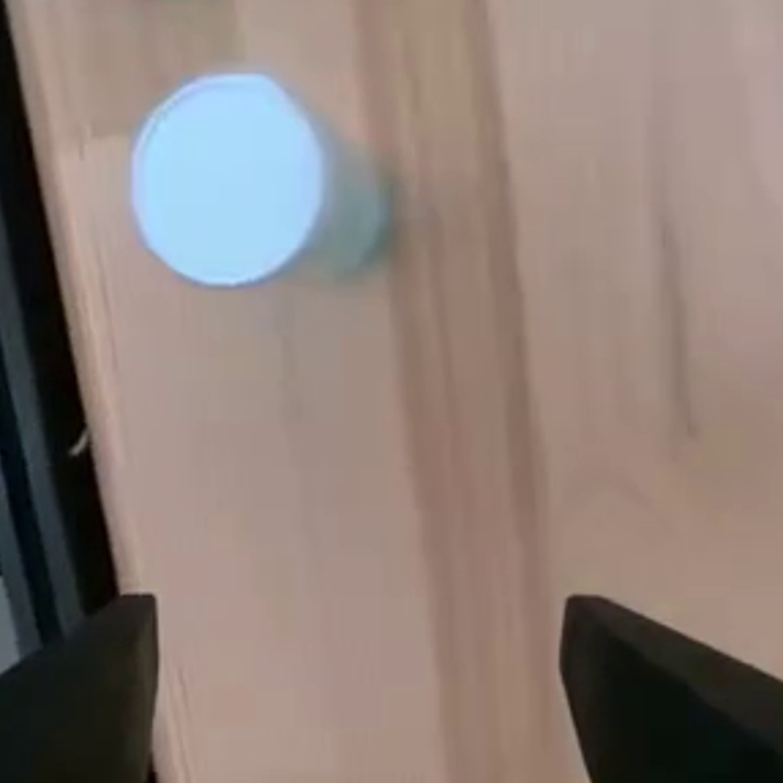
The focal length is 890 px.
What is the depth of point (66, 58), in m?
0.175
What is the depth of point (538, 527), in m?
0.169
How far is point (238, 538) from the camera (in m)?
0.188
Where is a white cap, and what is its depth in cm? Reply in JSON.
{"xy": [230, 165], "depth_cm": 10.8}
